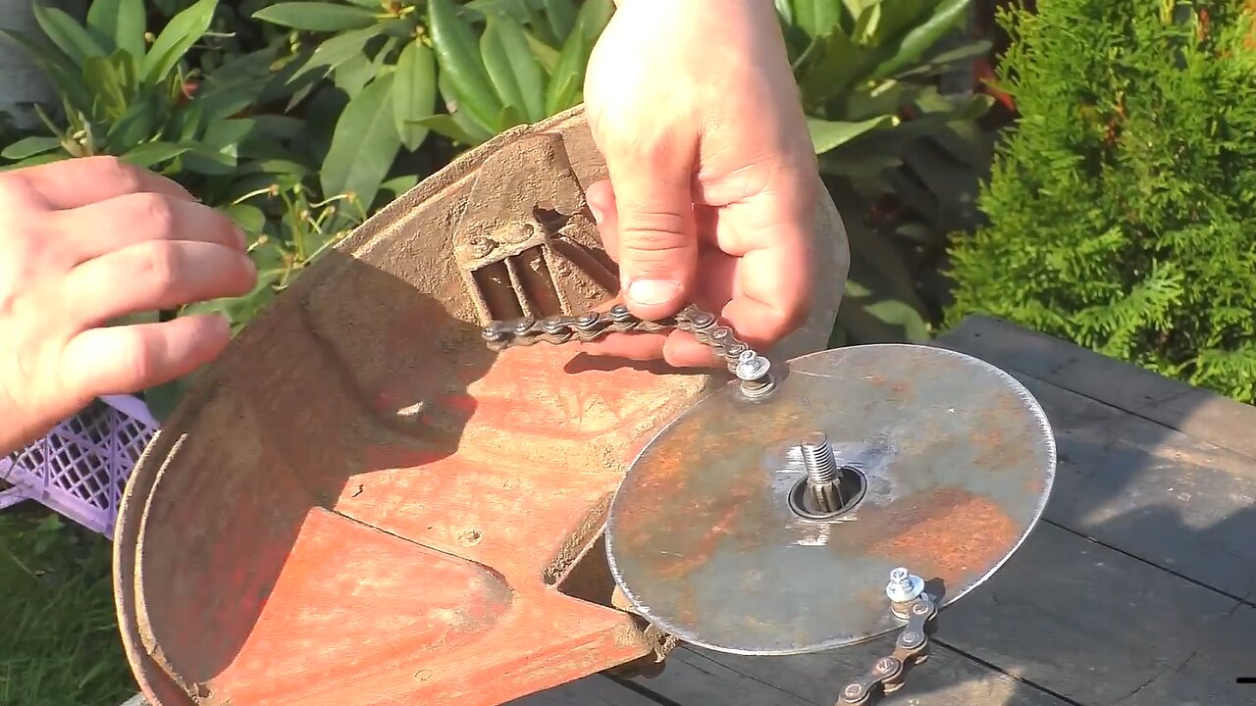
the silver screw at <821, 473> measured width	0.5 inches
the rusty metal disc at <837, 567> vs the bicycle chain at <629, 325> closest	the rusty metal disc
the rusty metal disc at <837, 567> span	7.0 inches
